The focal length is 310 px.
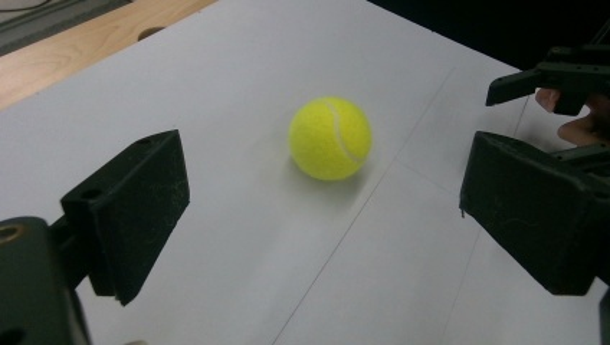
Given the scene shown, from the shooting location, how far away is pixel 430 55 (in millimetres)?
409

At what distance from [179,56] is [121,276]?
31.9cm

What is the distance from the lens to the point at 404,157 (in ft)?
0.98

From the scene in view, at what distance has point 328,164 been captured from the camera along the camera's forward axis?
23.1 centimetres

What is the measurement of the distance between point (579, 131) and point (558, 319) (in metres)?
0.17

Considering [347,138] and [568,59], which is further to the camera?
[568,59]

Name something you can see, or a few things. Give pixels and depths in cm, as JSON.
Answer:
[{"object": "ball", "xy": [330, 137], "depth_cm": 22.4}]

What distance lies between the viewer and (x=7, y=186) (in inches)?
8.92

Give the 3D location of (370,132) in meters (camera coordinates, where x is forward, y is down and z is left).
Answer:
(0.242, -0.031, -0.051)

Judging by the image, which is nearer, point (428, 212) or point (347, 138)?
point (347, 138)

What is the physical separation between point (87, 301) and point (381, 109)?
29.9 cm

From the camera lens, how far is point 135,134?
0.884ft

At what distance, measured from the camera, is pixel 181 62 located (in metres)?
0.33

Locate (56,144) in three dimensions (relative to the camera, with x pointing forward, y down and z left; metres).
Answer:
(0.252, -0.023, 0.202)

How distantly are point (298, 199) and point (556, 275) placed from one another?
0.20 m

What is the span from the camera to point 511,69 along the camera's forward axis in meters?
0.41

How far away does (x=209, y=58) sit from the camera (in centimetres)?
34.1

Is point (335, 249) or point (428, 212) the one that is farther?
point (428, 212)
